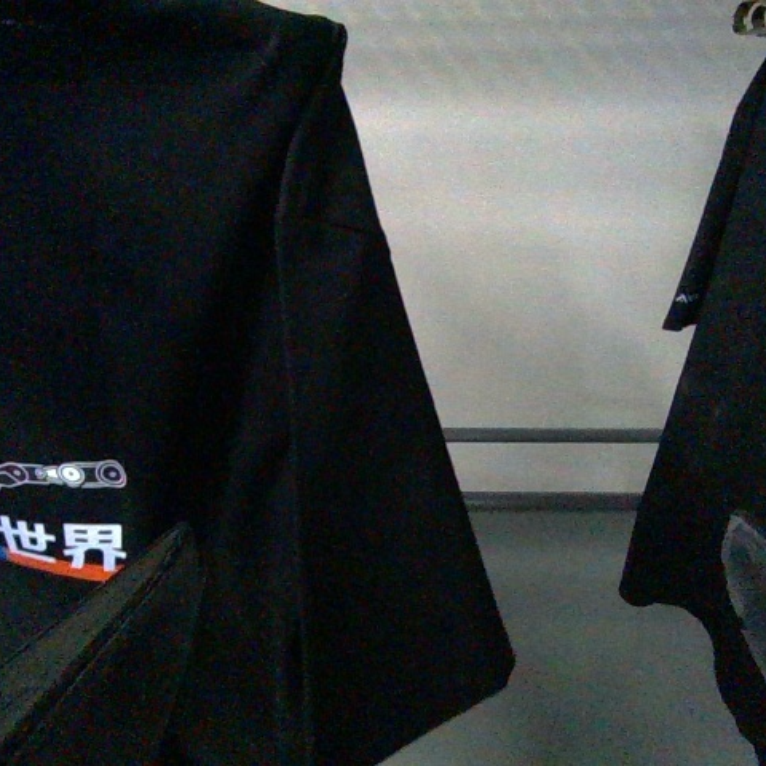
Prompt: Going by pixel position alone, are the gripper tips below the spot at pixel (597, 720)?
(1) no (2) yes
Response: 1

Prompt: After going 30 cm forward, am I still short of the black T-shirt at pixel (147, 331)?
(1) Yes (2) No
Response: 2

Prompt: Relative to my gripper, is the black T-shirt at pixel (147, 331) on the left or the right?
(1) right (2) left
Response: 2

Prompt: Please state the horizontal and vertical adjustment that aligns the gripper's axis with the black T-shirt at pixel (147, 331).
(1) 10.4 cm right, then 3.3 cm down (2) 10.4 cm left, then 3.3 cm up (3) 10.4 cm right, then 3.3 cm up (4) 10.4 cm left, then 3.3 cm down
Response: 4

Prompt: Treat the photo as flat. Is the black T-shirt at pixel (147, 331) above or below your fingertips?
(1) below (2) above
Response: 2

